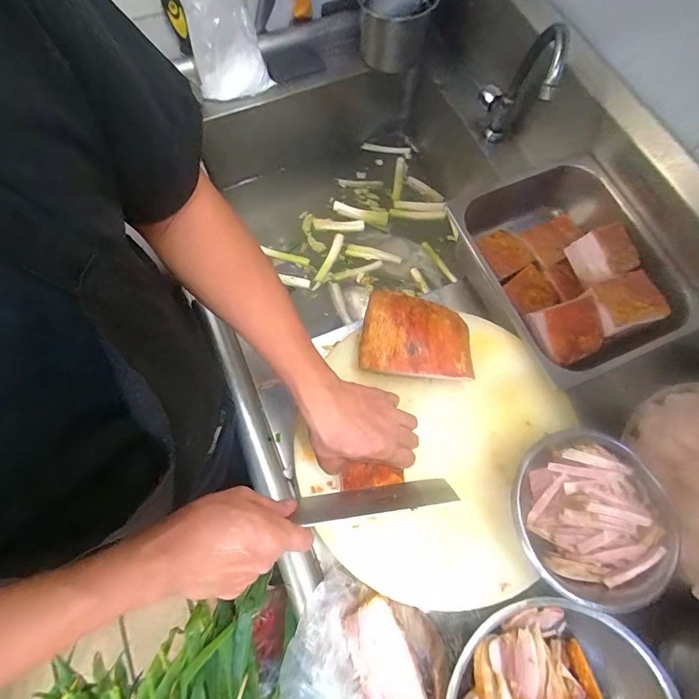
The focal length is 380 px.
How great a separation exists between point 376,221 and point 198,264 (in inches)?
24.70

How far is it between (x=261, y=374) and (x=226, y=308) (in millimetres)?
252

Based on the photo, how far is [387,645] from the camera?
42.5 cm

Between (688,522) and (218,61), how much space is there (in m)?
1.012

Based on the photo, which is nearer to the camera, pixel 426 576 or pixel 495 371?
pixel 426 576

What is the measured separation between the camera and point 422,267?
0.863 metres

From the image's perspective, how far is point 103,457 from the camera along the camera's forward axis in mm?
272

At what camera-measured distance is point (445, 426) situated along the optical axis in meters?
0.508

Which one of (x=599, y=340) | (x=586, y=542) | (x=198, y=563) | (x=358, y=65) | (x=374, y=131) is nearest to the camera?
(x=198, y=563)

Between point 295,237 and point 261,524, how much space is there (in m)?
0.699

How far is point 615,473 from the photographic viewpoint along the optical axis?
1.341 ft

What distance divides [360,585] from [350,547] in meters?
0.046

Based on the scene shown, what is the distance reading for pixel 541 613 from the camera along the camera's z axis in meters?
0.450

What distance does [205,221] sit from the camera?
0.337 meters

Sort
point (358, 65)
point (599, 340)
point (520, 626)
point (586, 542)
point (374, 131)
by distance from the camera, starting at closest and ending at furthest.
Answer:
point (586, 542), point (520, 626), point (599, 340), point (358, 65), point (374, 131)

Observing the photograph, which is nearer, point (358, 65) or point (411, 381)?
point (411, 381)

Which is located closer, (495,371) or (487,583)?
(487,583)

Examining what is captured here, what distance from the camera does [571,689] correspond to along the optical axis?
44.1 cm

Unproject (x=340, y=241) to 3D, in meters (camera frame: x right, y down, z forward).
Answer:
(-0.020, -0.245, 0.866)

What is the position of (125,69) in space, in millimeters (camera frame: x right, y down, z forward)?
(-140, -175, 239)

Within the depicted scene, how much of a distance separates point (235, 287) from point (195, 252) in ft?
0.148

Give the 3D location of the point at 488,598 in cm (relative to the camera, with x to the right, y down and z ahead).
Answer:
(15.6, 27.9, 42.8)

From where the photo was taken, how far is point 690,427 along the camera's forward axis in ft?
1.485
